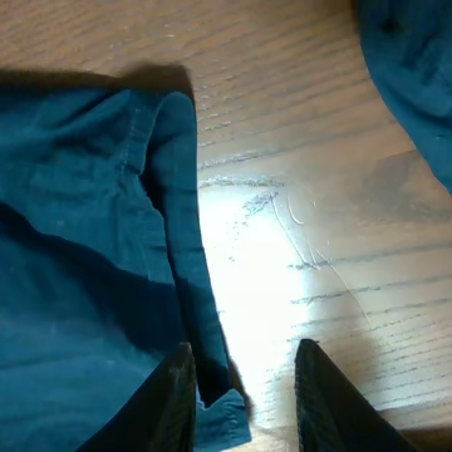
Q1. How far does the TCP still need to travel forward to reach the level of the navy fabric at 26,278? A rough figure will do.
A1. ~14cm

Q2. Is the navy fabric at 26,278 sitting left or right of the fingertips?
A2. Left

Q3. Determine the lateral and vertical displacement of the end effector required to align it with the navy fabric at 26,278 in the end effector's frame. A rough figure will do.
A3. Left by 13cm, then down by 6cm

